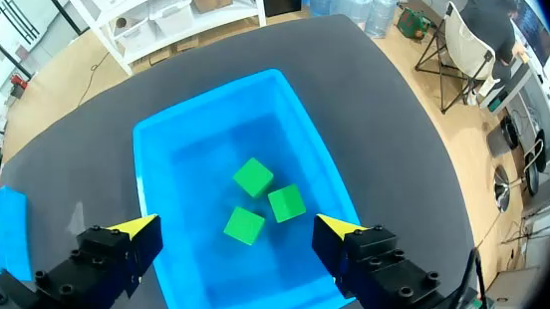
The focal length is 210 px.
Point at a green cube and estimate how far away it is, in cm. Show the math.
Location: (243, 226)
Endpoints: (230, 219), (259, 233)
Size in the image = √((259 − 230)² + (233 − 219)²) = 32 px
Real size ≈ 3.0 cm
Distance from the camera = focal length × real size ÷ size in the image = 210 × 3.0 ÷ 32 = 19.7 cm
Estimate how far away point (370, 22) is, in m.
1.058
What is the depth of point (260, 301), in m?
0.177
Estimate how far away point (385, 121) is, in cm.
23.8
